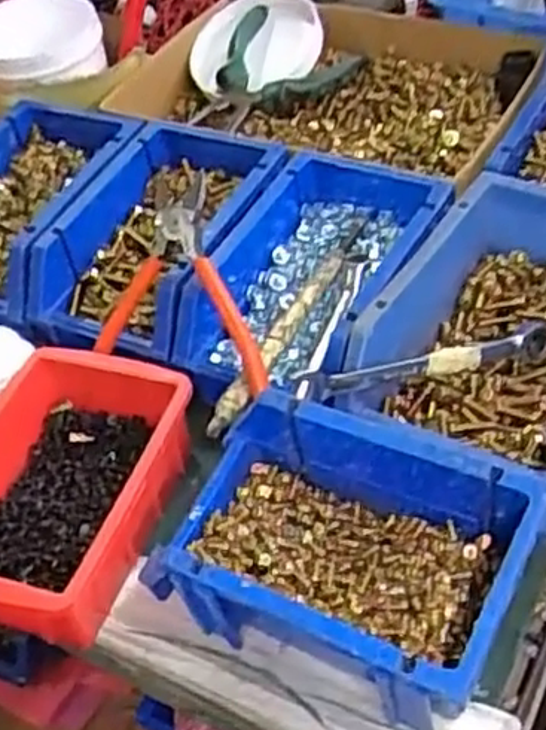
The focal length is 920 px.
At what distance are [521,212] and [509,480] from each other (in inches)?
7.40

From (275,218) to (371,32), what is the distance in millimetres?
200

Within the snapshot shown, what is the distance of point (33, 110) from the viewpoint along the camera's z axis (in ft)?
2.079

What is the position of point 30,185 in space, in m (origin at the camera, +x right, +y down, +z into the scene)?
(-0.163, -0.120, 0.627)

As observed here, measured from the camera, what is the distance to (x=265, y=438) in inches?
17.87

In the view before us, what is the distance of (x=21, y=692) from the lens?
0.808 m

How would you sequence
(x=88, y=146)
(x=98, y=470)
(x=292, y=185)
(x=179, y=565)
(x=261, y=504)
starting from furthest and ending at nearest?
(x=88, y=146) > (x=292, y=185) > (x=98, y=470) > (x=261, y=504) > (x=179, y=565)

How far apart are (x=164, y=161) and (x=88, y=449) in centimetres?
20.6

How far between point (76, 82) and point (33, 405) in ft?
0.844

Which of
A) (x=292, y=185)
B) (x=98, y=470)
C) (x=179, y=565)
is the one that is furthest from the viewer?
(x=292, y=185)

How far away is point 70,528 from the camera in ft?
1.522

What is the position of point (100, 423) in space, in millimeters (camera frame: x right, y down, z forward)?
(-96, 33, 509)

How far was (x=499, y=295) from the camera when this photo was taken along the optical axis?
0.524 meters

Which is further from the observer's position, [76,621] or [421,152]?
[421,152]

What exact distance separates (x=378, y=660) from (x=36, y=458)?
0.788 ft

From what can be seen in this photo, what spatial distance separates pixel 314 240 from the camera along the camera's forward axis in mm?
561

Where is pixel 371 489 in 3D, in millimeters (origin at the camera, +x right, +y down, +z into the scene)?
(47, 60, 444)

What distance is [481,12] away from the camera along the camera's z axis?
0.649 m

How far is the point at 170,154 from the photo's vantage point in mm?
599

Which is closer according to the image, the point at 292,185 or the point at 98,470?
the point at 98,470

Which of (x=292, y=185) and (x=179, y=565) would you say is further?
(x=292, y=185)

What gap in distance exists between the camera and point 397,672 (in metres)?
0.341

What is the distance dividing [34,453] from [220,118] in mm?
279
